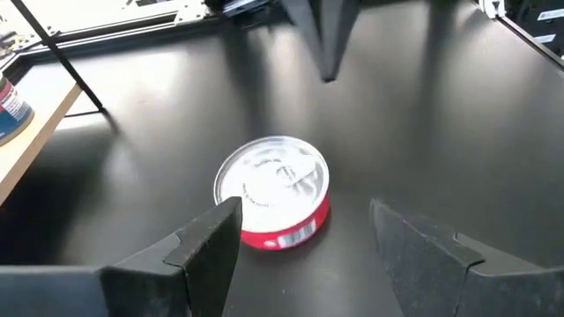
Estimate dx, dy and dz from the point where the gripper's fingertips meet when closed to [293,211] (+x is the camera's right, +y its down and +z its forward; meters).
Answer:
(-0.003, 0.014, 0.081)

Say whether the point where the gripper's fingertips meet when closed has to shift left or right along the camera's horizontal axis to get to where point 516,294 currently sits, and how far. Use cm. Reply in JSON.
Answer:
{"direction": "right", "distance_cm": 3.0}

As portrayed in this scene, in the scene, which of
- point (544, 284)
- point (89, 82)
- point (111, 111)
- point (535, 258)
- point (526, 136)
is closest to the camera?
point (544, 284)

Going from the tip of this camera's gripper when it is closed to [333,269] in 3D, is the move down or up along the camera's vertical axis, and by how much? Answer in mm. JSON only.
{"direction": "down", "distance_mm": 54}

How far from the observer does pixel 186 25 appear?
470 mm

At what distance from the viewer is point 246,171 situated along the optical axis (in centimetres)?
21.6

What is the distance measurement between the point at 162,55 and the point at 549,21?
608 millimetres

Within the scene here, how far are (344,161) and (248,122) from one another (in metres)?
0.11

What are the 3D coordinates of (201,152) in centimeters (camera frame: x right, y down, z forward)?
(-8.2, -0.9, 28.5)

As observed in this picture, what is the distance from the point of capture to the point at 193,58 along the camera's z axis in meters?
0.41

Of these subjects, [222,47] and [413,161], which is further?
[222,47]

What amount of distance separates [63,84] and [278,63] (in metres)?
0.26

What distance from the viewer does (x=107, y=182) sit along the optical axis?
27.9cm

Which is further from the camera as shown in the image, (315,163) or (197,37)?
(197,37)

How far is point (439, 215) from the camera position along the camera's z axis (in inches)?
8.08

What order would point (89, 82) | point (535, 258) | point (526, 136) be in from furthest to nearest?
point (89, 82), point (526, 136), point (535, 258)

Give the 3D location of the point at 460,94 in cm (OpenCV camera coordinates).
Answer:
(17.5, -6.7, 28.1)

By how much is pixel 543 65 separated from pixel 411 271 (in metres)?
0.34

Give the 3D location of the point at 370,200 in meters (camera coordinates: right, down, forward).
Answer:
(0.067, 0.030, 0.222)

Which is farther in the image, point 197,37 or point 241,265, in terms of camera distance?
point 197,37

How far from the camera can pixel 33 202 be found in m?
0.28

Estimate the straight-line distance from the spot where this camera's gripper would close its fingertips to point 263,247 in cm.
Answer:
10.5

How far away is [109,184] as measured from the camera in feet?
0.91

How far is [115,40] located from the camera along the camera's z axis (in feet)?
1.59

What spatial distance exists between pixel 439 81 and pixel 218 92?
0.812 ft

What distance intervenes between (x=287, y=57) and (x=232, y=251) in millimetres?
330

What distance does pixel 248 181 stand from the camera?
210 mm
